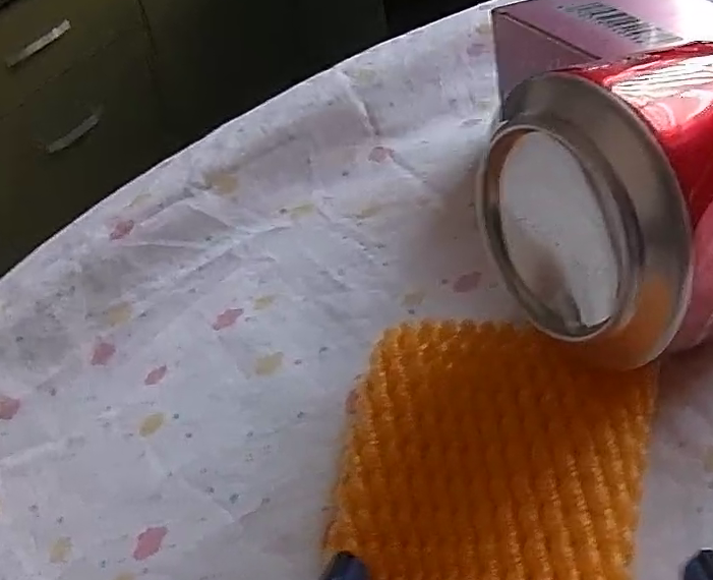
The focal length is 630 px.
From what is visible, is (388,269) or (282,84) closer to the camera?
(388,269)

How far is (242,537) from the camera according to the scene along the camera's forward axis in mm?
146

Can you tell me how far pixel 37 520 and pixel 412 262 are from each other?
0.144 meters

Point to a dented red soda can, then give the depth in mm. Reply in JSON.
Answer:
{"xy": [687, 204], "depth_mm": 96}

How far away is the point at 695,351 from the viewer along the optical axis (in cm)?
15.0

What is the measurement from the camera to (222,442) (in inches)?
6.65

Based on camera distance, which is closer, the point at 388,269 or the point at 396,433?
the point at 396,433

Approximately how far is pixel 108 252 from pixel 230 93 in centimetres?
130.6

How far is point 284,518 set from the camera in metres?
0.147

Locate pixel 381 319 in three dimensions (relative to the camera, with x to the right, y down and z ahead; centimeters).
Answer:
(0.8, 0.9, 18.5)

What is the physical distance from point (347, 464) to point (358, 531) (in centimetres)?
1.7

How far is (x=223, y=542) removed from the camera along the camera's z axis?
14.7cm

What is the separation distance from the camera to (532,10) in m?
0.202

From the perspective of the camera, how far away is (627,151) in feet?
0.330

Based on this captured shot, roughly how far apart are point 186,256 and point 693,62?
176 mm

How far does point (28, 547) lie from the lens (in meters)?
0.161

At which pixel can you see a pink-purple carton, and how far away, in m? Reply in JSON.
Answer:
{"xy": [626, 31], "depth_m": 0.178}

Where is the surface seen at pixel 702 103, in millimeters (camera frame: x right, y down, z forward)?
(63, -39, 103)

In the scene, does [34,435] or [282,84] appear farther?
[282,84]
